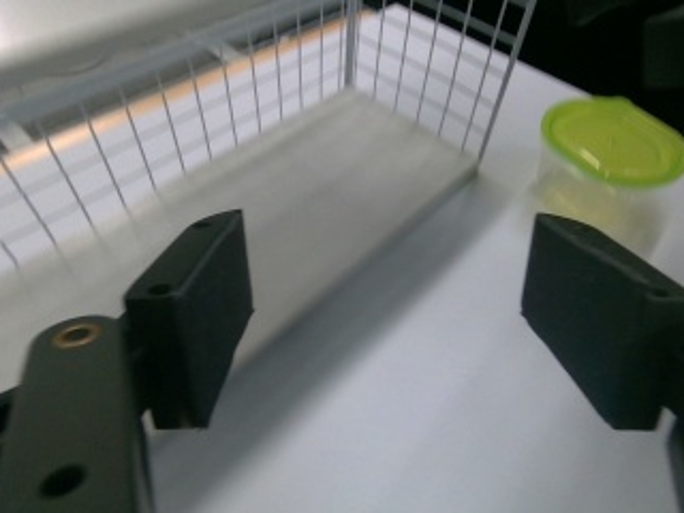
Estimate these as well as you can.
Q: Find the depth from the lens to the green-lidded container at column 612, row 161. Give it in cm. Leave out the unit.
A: 33.1
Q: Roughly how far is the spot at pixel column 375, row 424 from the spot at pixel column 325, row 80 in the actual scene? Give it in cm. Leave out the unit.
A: 34.7
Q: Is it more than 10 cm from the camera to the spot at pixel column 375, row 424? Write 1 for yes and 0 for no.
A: 1
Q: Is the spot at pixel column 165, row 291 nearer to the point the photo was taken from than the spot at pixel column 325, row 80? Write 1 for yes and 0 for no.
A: 1
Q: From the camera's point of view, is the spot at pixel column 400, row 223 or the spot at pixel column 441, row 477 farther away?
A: spot at pixel column 400, row 223
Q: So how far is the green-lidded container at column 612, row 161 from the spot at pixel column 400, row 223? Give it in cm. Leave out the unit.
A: 16.1
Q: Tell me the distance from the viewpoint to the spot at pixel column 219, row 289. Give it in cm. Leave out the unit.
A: 8.9
